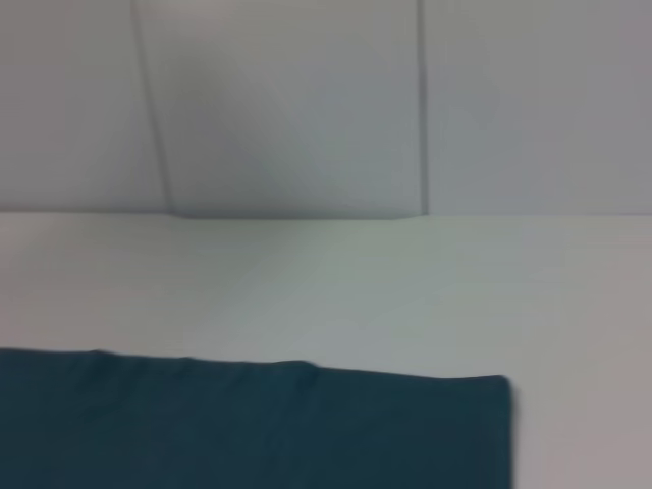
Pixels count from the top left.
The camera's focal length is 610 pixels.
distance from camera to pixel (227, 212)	0.919 m
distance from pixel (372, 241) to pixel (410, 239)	0.048 m
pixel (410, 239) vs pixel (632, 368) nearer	pixel (632, 368)
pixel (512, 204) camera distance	0.833 m
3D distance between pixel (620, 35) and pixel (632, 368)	0.433 m
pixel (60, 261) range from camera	0.786 m
